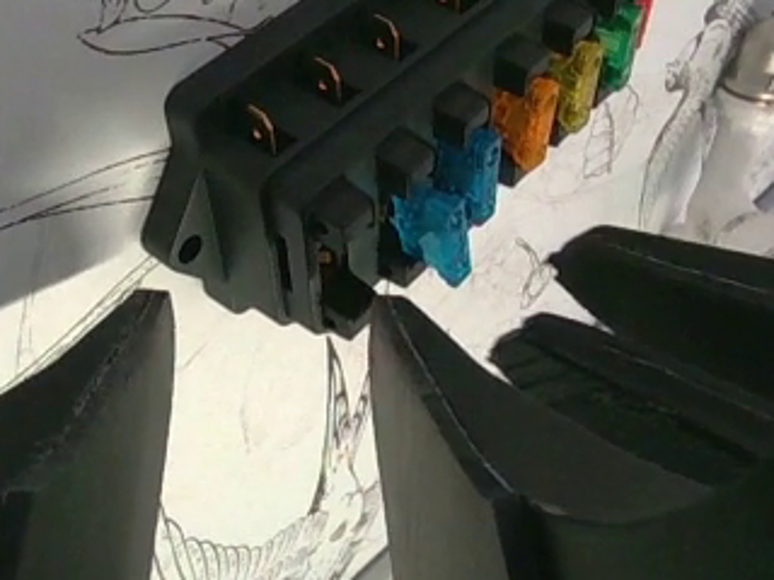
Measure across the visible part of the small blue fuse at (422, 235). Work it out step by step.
True span ≈ 1.1 cm
Edges: (399, 237), (466, 232)
Apparent span = √((466 − 399)² + (237 − 232)²) = 67 px
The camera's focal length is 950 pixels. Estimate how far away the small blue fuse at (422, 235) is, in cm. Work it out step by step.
Depth = focal length × true span / apparent span = 950 × 1.1 / 67 = 15.6 cm
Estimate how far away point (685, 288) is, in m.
0.136
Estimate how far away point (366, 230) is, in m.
0.153
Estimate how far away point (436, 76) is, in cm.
15.7
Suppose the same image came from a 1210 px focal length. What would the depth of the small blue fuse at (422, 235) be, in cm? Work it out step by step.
Depth = focal length × true span / apparent span = 1210 × 1.1 / 67 = 19.9 cm
